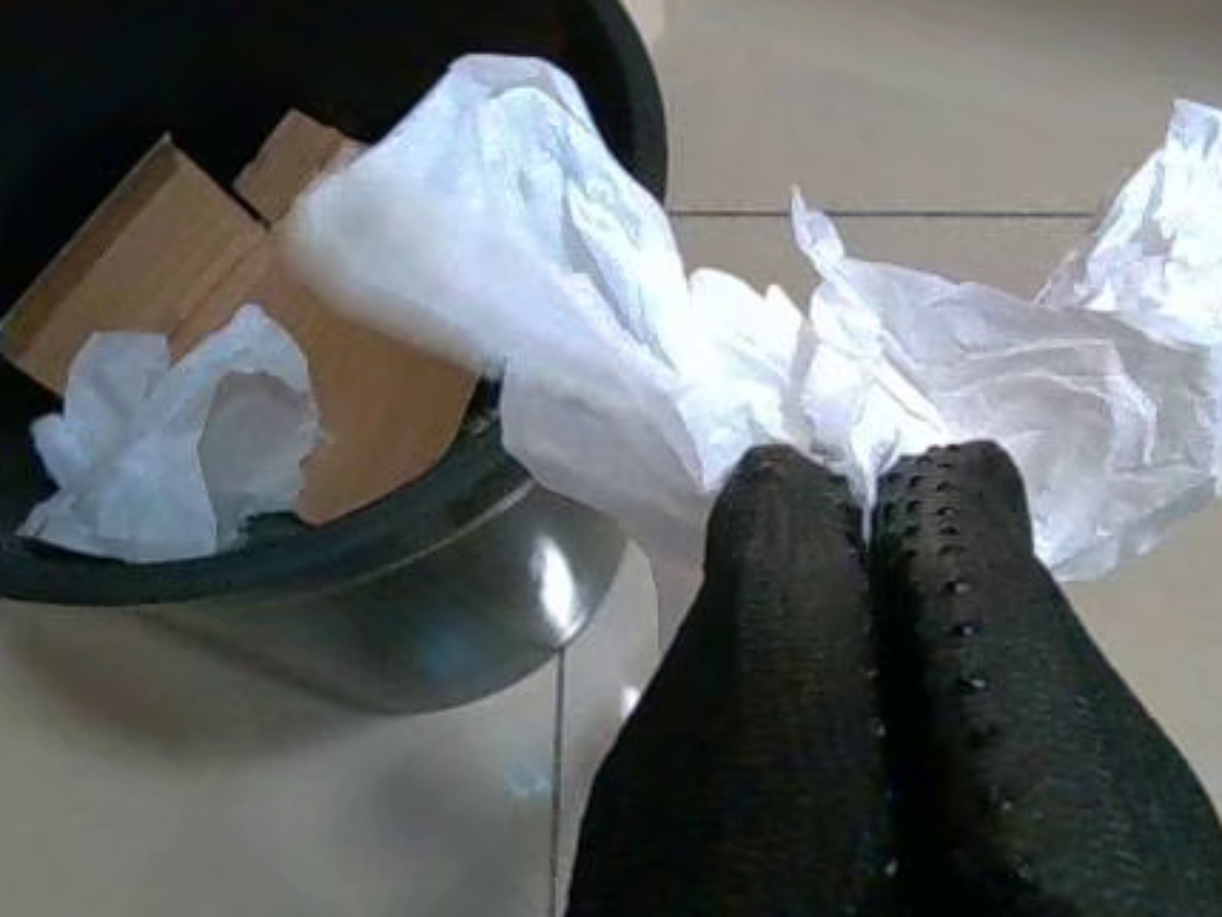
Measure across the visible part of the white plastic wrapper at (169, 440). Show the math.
True size ≈ 9.0 cm
Endpoints: (45, 464), (317, 413)
Apparent size = √((317 − 45)² + (464 − 413)²) = 277 px
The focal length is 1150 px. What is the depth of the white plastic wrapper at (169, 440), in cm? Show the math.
Depth = focal length × true size ÷ apparent size = 1150 × 9.0 ÷ 277 = 37.4 cm
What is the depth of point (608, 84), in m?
0.33
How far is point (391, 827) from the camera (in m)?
0.46
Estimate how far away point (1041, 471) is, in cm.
12.1
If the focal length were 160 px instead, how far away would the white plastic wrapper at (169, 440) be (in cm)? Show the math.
Depth = focal length × true size ÷ apparent size = 160 × 9.0 ÷ 277 = 5.2 cm
